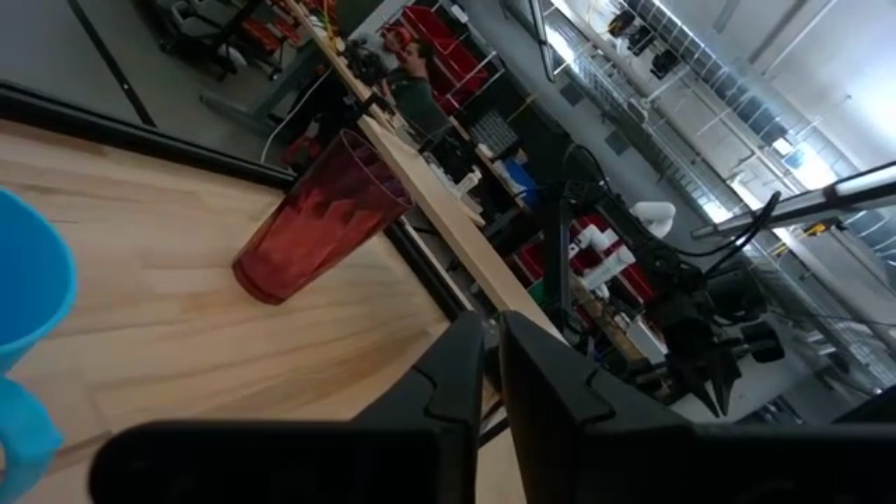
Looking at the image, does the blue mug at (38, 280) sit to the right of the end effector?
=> Nope.
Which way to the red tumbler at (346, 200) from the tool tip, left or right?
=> Should be left.
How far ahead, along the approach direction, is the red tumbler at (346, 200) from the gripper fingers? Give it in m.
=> Still 0.27 m.
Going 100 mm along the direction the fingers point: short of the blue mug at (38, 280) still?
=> Nope.
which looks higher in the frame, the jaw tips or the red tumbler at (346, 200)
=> In the frame, the red tumbler at (346, 200) appears higher than the jaw tips.
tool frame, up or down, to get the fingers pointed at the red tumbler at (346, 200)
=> You'd move down.
